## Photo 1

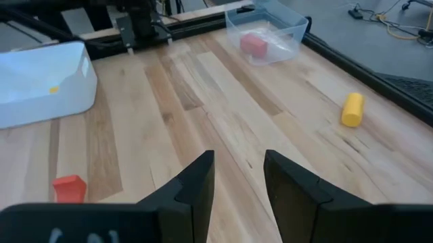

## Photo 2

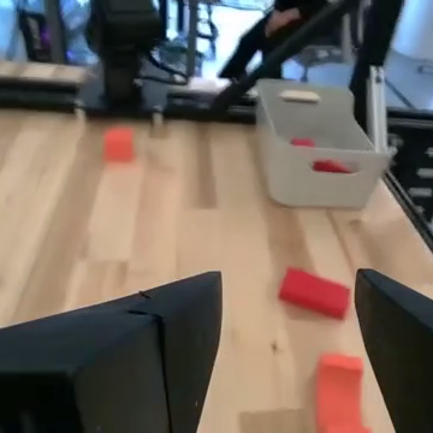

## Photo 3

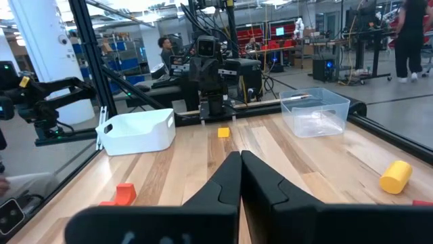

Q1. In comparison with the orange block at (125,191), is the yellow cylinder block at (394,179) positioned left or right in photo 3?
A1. right

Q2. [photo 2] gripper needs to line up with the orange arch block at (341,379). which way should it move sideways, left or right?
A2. right

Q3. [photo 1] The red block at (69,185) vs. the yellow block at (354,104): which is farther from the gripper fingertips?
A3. yellow block

